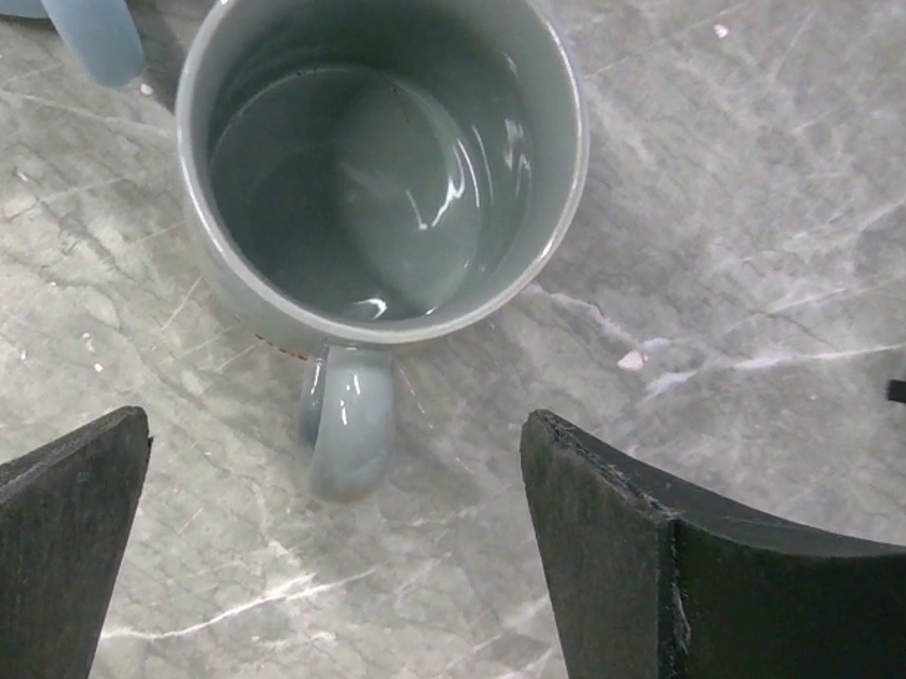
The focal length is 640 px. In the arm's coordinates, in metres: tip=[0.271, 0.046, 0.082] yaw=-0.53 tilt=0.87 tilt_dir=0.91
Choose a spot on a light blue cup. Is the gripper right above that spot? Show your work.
Light blue cup: at (114, 59)
Where the gripper would land: (333, 425)
Gap right in the image ~ -0.055 m
Gap up in the image ~ 0.094 m
Image right, in the arm's axes = (cos(yaw), sin(yaw)) = (cos(-0.53), sin(-0.53)) = (0.863, -0.506)
Image up, in the arm's axes = (-sin(yaw), cos(yaw)) = (0.506, 0.863)
Move = gap right * image right + gap up * image up = -0.055 * (0.863, -0.506) + 0.094 * (0.506, 0.863) = (0.000, 0.109) m
New position = tip + move = (0.271, 0.046) + (0.000, 0.109) = (0.271, 0.155) m
Distance to move = sqrt(0.000**2 + 0.109**2) = 0.109 m
Lined up (within 0.02 m)? 0.109 >= 0.02, so no
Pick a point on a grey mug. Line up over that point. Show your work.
Grey mug: at (384, 130)
Where the gripper would land: (333, 425)
Gap right in the image ~ 0.024 m
Gap up in the image ~ 0.092 m
Image right, in the arm's axes = (cos(yaw), sin(yaw)) = (cos(-0.53), sin(-0.53)) = (0.863, -0.506)
Image up, in the arm's axes = (-sin(yaw), cos(yaw)) = (0.506, 0.863)
Move = gap right * image right + gap up * image up = 0.024 * (0.863, -0.506) + 0.092 * (0.506, 0.863) = (0.067, 0.067) m
New position = tip + move = (0.271, 0.046) + (0.067, 0.067) = (0.338, 0.113) m
Distance to move = sqrt(0.067**2 + 0.067**2) = 0.095 m
Lined up before moving (within 0.02 m)? 0.095 >= 0.02, so no
